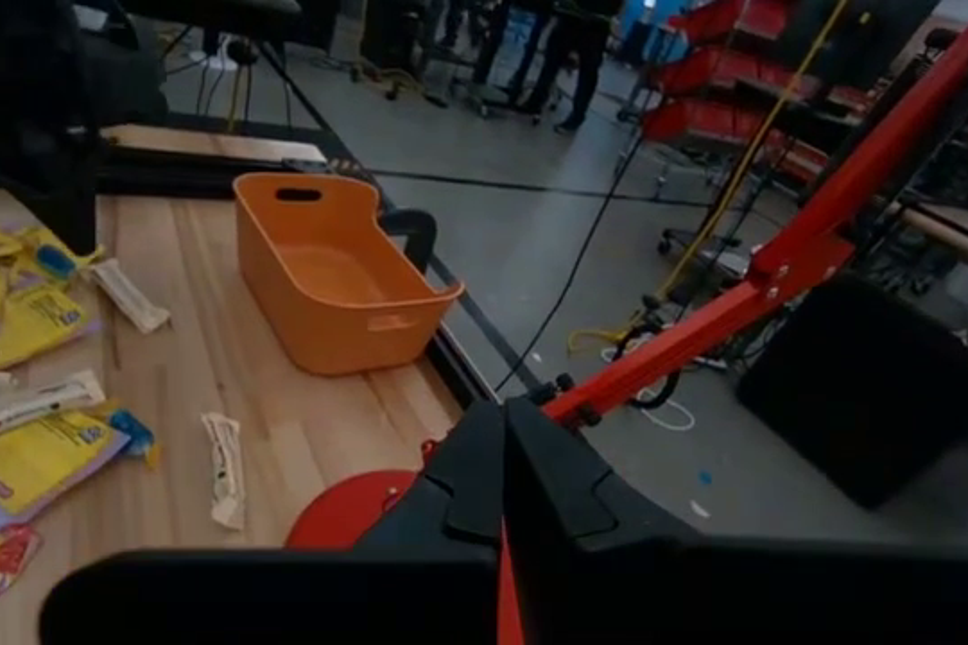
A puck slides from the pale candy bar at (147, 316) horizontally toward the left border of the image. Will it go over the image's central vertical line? No.
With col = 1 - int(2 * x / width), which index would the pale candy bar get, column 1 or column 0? Column 1.
